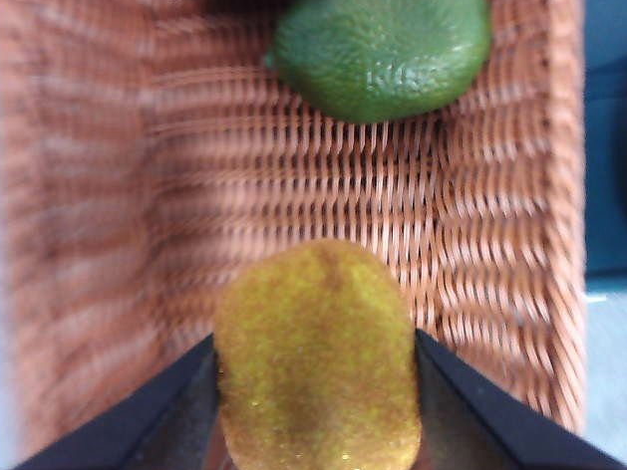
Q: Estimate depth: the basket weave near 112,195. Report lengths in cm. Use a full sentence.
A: In camera coordinates, the basket weave near 112,195 has a depth of 18.3 centimeters.
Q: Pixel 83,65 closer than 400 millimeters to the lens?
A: Yep.
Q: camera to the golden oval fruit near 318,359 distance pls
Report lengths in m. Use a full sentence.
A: The golden oval fruit near 318,359 has a depth from the camera of 0.111 meters.
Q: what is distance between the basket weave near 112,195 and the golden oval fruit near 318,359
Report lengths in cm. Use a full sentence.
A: The real-world distance between the basket weave near 112,195 and the golden oval fruit near 318,359 is approximately 11.9 centimeters.
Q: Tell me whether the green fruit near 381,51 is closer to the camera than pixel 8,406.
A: Yep.
